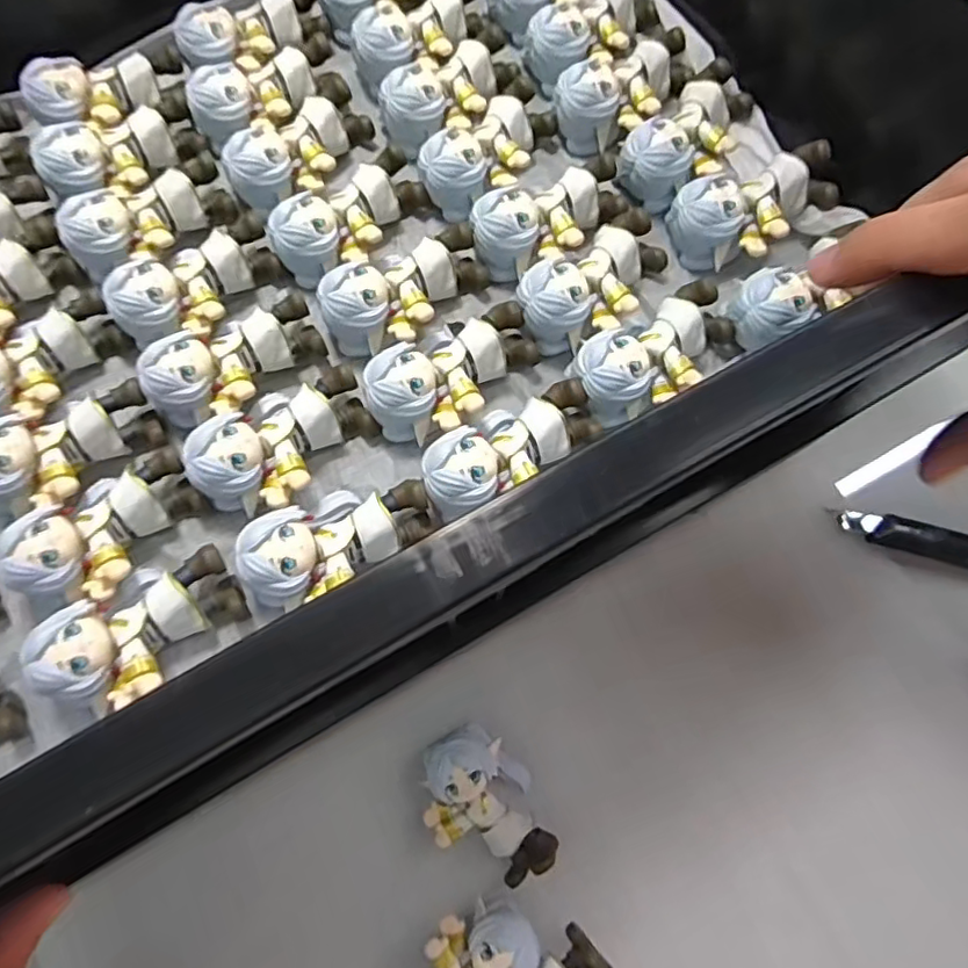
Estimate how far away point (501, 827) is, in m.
0.260
